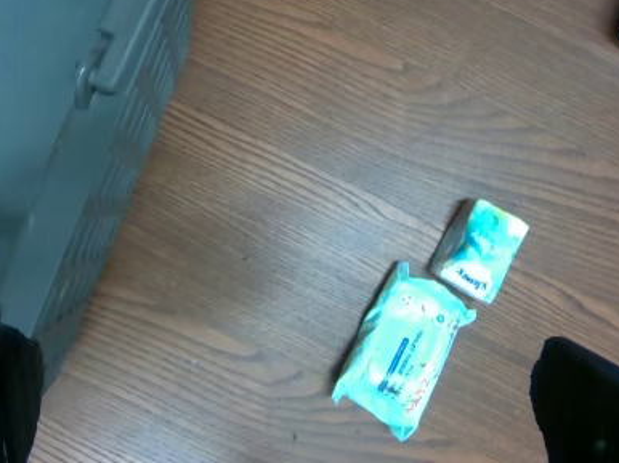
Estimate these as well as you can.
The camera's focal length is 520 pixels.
Give the depth of the small teal packet at pixel (x=417, y=316) relative to the camera. Use a full sentence. Seen from the camera, the small teal packet at pixel (x=417, y=316) lies at a depth of 428 millimeters.
How far do I need to slide sideways to line up with the small teal packet at pixel (x=417, y=316)? Use a full sentence. The side offset from the fingertips to the small teal packet at pixel (x=417, y=316) works out to 110 millimeters right.
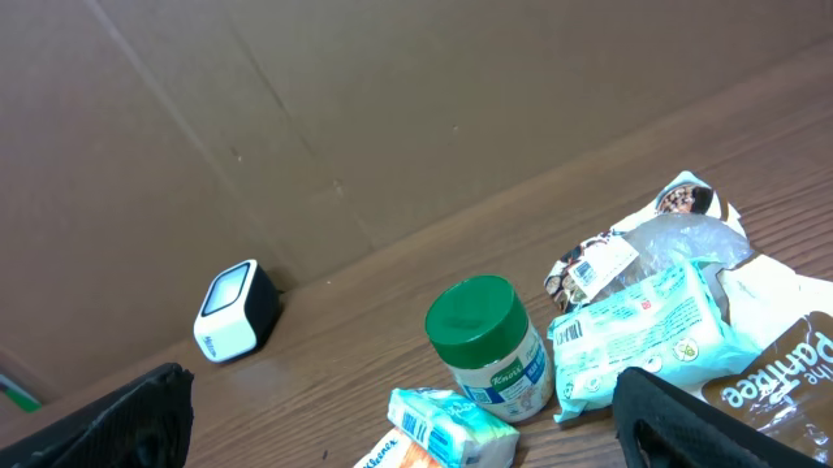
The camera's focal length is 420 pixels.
Give the depth of the white barcode label at pixel (x=608, y=255) relative to the camera. Use a full sentence. Seen from the camera, the white barcode label at pixel (x=608, y=255) lies at a depth of 326 millimeters.
How far do I need to slide sideways to line up with the white barcode label at pixel (x=608, y=255)? Use a full sentence. The side offset from the fingertips to the white barcode label at pixel (x=608, y=255) works out to 150 millimeters right.
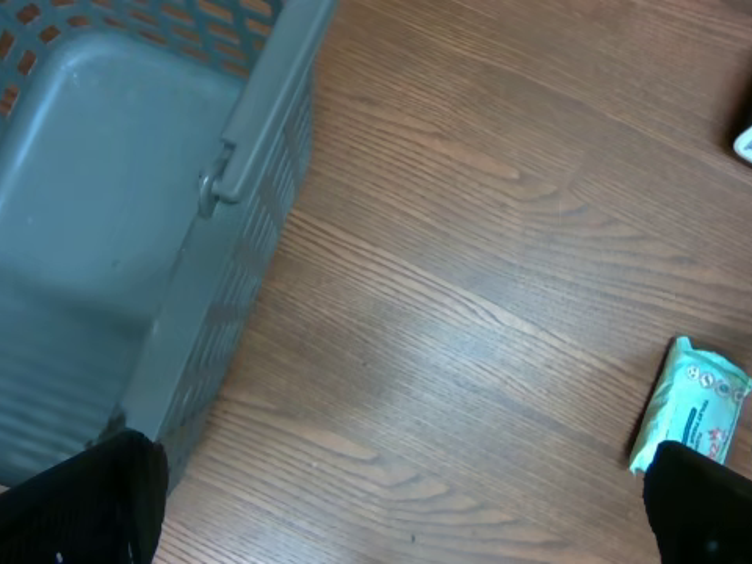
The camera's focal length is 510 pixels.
Give the depth of the small teal packet at pixel (x=704, y=386) relative to the camera. Use a full sentence. Seen from the camera, the small teal packet at pixel (x=704, y=386) lies at a depth of 439 millimeters.
How far do I need to slide sideways to line up with the small teal packet at pixel (x=704, y=386)? Use a full sentence. The side offset from the fingertips to the small teal packet at pixel (x=704, y=386) works out to 262 millimeters right.
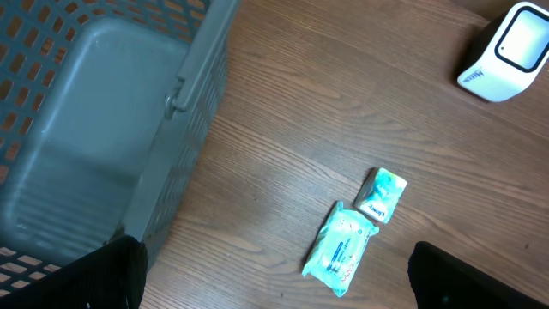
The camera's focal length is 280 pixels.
Give the depth of the grey plastic basket at pixel (x=113, y=63) relative to the camera. Use a full sentence. Seen from the camera, the grey plastic basket at pixel (x=113, y=63) lies at a depth of 424 millimeters.
How far do I need to slide sideways to line up with the grey plastic basket at pixel (x=113, y=63)? Use a full sentence. The side offset from the fingertips to the grey plastic basket at pixel (x=113, y=63) works out to 250 millimeters left.
